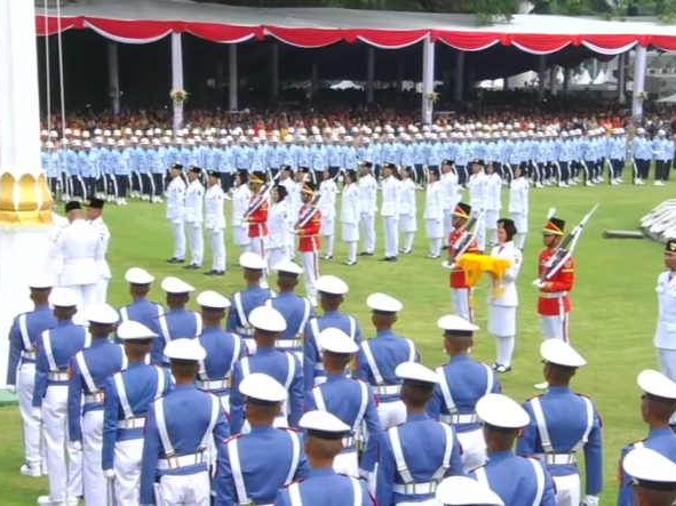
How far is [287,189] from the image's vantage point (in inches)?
662

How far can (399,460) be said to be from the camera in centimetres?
517

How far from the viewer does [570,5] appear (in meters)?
39.7

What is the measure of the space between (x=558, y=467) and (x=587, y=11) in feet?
155

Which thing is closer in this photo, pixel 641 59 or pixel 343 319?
pixel 343 319

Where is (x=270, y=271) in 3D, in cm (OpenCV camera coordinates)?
(-97, 26, 1647)

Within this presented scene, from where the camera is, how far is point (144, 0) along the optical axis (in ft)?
104

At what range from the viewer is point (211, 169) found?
24.9 m

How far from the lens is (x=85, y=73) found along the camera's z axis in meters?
35.3

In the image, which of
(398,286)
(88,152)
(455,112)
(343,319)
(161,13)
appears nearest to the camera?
(343,319)

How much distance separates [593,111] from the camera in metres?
37.3

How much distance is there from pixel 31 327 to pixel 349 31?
24.2 m

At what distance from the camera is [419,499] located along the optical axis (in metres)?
5.23

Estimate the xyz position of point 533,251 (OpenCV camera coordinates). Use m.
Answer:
(3.23, -0.02, 18.91)

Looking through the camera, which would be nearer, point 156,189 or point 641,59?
point 156,189

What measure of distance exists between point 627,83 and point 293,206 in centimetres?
3717

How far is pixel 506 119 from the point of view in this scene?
33988 millimetres

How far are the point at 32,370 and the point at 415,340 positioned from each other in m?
5.36

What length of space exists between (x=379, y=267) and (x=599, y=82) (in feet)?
156

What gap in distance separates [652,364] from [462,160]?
1642 cm

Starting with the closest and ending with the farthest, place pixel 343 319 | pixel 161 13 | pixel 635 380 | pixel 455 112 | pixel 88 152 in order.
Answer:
pixel 343 319 < pixel 635 380 < pixel 88 152 < pixel 161 13 < pixel 455 112

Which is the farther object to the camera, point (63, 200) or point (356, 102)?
point (356, 102)

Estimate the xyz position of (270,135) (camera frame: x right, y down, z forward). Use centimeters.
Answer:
(-160, -280, 2713)
